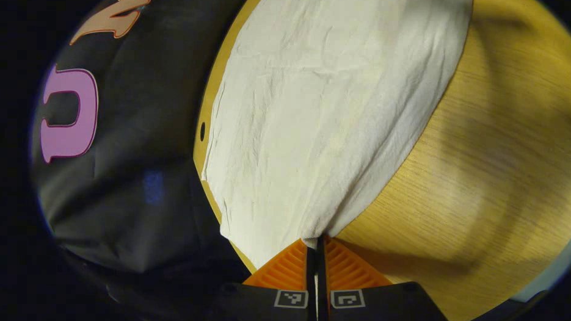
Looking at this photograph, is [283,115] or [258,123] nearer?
[283,115]

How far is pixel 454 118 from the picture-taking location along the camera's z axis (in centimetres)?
6.7

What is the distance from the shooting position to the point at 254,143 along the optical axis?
215mm

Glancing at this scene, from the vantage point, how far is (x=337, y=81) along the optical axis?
0.123 m

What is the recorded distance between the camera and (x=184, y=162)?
607 millimetres

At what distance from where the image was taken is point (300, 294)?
6.2 cm

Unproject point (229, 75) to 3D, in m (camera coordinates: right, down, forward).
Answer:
(-0.106, -0.167, 0.309)

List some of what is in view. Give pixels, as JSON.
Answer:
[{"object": "wooden table", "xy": [509, 134]}, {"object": "black cloth wall", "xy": [130, 177]}]

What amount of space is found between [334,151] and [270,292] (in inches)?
3.94

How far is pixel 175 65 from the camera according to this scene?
44.6 cm

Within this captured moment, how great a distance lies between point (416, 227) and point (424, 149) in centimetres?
5.0

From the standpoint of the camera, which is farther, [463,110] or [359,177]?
[359,177]

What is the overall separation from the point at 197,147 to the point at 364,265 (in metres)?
0.593

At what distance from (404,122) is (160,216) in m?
0.696

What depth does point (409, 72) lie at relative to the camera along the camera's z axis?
7.6 centimetres

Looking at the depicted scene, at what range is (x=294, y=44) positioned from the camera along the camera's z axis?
0.532 ft

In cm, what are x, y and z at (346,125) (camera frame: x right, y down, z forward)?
(3.8, -2.5, 11.6)

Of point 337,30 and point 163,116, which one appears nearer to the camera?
point 337,30
